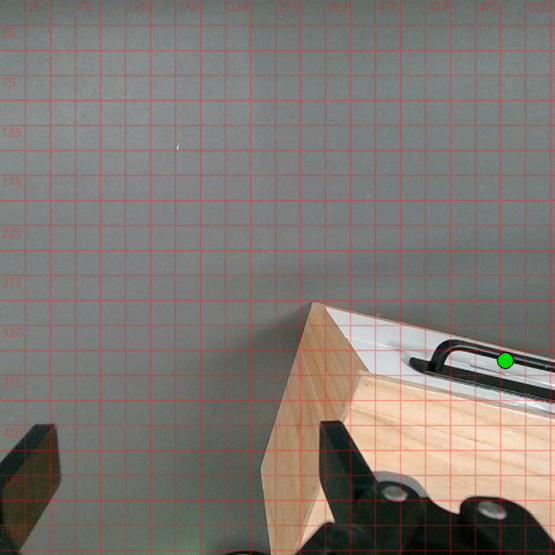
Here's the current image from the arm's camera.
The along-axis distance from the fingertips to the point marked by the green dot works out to 255 millimetres.
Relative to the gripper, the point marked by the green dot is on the right.
